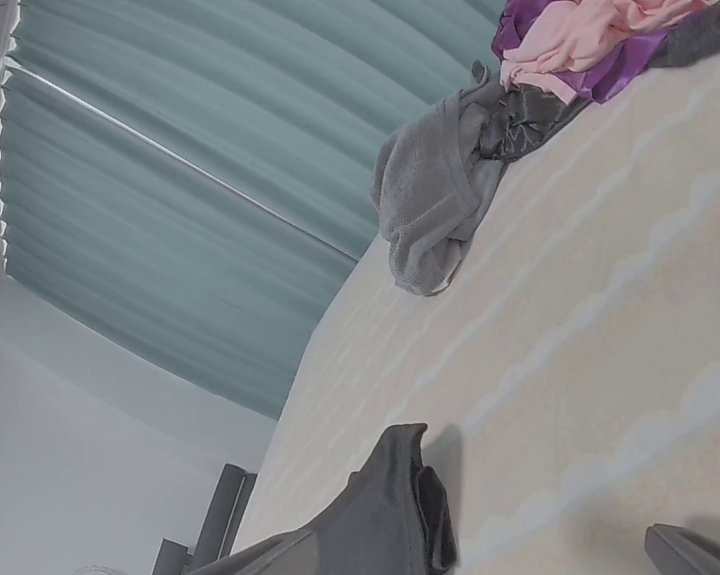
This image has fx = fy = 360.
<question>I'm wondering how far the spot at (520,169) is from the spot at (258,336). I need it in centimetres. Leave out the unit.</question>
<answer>217</answer>
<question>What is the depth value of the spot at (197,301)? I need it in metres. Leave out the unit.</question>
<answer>2.25</answer>
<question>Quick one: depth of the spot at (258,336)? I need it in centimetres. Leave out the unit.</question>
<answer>232</answer>
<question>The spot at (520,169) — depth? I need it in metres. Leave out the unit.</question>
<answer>0.35</answer>
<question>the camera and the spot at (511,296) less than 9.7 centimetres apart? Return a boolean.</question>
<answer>false</answer>
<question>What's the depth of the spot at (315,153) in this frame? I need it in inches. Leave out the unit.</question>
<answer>64</answer>
